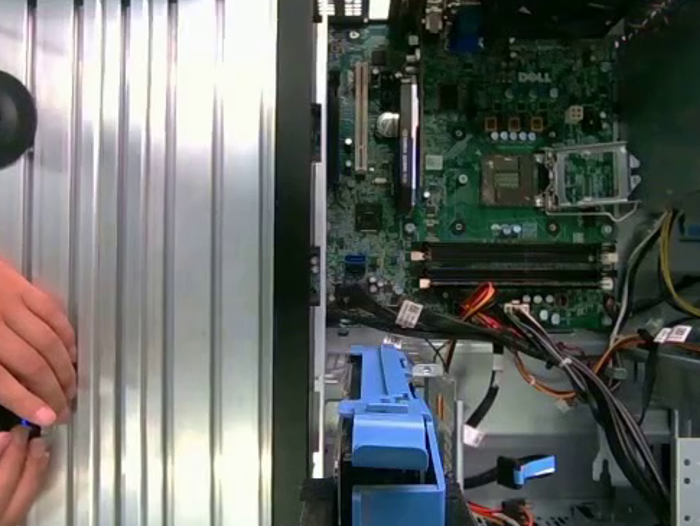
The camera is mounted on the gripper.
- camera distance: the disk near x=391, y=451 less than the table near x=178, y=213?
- yes
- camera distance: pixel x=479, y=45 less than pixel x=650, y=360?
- no
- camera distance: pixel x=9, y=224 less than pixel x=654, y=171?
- no
